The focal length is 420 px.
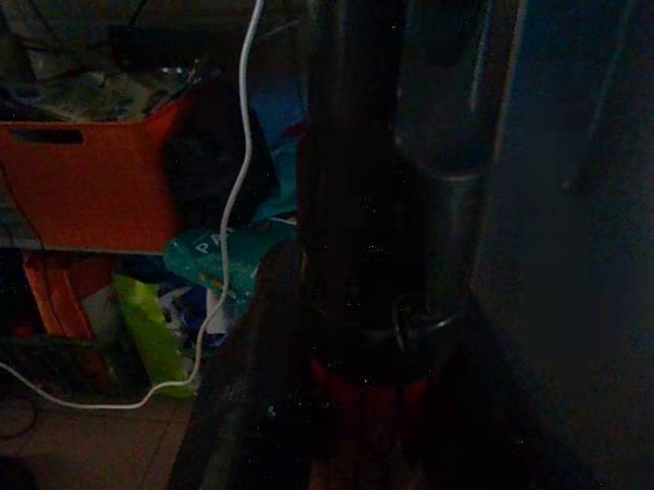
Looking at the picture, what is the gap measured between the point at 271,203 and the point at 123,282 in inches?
12.82

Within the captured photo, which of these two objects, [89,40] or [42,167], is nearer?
[42,167]

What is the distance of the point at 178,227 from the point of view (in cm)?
62.6

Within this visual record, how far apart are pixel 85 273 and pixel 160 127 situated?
1.119 feet

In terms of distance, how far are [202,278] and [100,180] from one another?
192mm

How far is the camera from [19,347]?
0.828 metres

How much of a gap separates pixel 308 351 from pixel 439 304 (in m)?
0.021

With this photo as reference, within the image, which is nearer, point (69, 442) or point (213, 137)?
point (213, 137)

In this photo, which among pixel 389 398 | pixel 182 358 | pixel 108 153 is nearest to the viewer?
pixel 389 398

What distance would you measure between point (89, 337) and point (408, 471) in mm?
863

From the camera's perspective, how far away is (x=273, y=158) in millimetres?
670

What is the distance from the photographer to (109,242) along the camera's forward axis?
0.638 metres

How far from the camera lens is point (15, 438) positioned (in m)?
0.904

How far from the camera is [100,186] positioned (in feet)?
1.877

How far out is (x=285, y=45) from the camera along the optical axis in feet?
2.611

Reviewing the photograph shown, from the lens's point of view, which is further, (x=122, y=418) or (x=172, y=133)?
(x=122, y=418)

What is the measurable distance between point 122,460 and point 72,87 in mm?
726

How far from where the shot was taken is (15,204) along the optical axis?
1.980ft

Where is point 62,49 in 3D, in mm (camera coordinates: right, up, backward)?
(-546, 399, -838)

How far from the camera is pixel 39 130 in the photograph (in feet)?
1.766

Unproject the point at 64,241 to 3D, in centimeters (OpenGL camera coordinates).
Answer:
(-41.6, 0.7, -64.5)

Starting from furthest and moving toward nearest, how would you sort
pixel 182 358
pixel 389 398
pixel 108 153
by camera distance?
pixel 182 358, pixel 108 153, pixel 389 398

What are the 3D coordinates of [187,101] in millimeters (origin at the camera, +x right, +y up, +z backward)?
(-214, 214, -615)
